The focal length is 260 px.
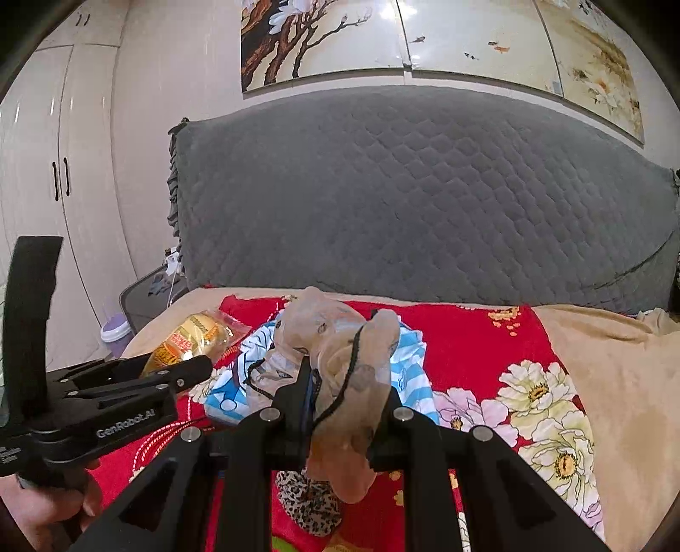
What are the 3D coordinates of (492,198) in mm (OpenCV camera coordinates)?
(395, -251, 547)

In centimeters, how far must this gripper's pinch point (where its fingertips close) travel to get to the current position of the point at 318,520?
21.9

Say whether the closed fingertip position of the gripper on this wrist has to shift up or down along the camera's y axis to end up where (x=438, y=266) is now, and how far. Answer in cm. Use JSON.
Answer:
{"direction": "up", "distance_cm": 11.7}

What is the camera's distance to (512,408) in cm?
30.1

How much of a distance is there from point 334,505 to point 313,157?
2.383 feet

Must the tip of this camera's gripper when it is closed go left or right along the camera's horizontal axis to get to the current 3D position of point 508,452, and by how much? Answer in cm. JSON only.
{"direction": "right", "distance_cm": 4.7}

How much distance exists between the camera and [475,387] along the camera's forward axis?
36.0cm

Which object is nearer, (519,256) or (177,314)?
(519,256)

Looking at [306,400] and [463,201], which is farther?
[463,201]

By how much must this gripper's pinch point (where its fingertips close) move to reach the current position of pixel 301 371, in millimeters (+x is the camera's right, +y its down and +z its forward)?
(-16, -6, -25)

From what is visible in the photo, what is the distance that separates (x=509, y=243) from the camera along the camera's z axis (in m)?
0.573

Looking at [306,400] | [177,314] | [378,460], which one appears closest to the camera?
[378,460]

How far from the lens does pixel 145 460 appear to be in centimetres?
25.9

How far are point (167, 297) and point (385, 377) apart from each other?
1030mm

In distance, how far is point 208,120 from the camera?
71.3 centimetres

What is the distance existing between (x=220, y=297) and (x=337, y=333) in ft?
2.338

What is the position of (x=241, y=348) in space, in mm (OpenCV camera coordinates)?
(-179, 96, 455)

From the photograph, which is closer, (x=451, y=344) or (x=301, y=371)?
(x=301, y=371)

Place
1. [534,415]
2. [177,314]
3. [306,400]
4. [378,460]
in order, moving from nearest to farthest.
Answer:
[378,460] → [306,400] → [534,415] → [177,314]

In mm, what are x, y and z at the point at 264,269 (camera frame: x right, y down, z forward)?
(-219, -81, 764)

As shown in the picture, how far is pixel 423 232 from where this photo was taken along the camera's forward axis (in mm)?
625

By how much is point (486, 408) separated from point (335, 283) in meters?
0.509

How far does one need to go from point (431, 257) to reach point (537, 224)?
32.8 cm

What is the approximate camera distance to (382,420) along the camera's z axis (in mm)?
80

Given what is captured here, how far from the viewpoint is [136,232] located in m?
1.186

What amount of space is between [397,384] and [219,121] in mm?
931

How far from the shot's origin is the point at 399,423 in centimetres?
7.4
